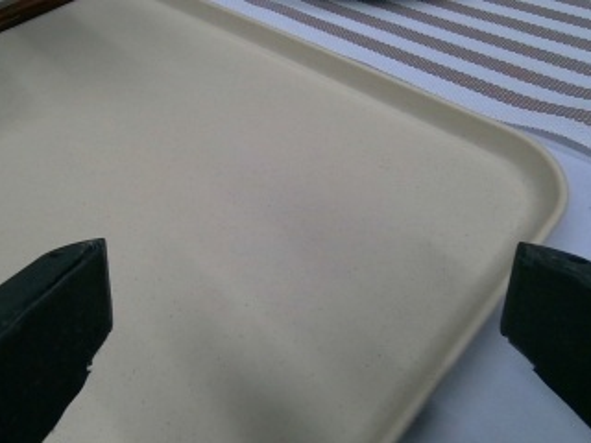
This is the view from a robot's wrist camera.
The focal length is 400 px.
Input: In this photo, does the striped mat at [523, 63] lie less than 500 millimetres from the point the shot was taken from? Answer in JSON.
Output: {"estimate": true}
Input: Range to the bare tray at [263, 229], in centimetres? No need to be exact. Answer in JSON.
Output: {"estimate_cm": 16}
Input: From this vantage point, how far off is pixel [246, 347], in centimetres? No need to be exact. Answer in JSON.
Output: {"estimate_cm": 13}
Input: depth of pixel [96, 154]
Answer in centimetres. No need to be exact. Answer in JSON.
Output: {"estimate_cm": 19}
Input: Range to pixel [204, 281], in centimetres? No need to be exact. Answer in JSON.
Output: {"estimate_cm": 15}
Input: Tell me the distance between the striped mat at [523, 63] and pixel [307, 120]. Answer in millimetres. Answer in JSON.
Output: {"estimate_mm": 125}
